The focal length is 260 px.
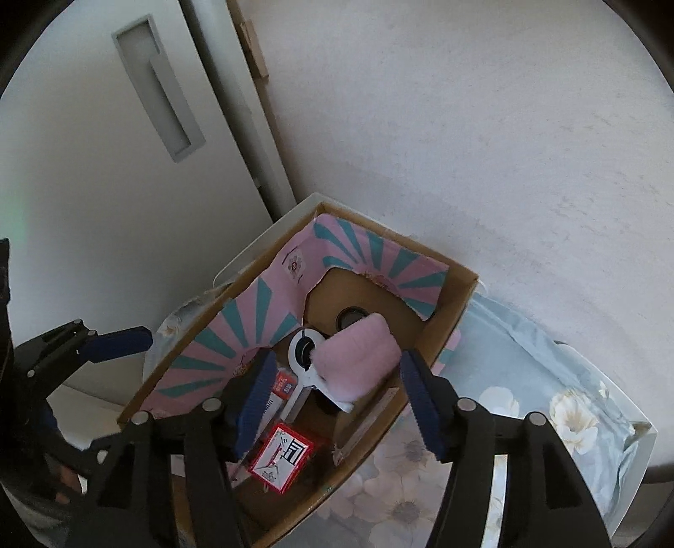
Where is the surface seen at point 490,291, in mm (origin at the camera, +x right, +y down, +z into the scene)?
(169, 7, 254)

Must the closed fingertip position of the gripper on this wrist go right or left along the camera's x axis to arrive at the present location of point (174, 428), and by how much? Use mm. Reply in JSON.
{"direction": "left", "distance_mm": 51}

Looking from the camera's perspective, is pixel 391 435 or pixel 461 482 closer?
pixel 461 482

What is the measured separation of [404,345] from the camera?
25.3 cm

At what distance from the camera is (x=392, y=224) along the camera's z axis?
31.0 centimetres

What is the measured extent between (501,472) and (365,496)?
134 mm

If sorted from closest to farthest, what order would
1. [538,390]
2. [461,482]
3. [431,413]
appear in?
[461,482], [431,413], [538,390]

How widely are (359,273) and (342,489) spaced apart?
0.758 feet

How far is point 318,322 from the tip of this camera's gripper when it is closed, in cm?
15.7

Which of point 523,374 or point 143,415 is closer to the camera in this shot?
point 143,415

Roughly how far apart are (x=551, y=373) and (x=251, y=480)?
33.0cm

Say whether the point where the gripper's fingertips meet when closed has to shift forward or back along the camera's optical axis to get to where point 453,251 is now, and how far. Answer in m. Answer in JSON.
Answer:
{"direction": "forward", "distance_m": 0.136}

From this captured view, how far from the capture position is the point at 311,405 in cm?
23.5

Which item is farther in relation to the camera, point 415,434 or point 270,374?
point 415,434

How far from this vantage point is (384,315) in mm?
275

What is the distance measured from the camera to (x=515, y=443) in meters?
0.06

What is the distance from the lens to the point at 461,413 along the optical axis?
0.07m

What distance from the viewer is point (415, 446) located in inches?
7.84

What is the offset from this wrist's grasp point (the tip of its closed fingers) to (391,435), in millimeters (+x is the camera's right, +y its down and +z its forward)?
(48, 103, 79)

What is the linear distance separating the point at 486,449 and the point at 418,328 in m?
0.21

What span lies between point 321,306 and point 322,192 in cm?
16.7

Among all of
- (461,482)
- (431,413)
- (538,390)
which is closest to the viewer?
(461,482)

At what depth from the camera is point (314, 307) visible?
294mm

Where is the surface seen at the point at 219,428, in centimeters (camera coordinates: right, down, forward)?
(-3.5, 4.2, 6.2)

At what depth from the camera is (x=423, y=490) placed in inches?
6.83

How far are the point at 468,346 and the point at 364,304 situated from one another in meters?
0.12

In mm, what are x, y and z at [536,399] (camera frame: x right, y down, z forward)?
(202, 117, 188)
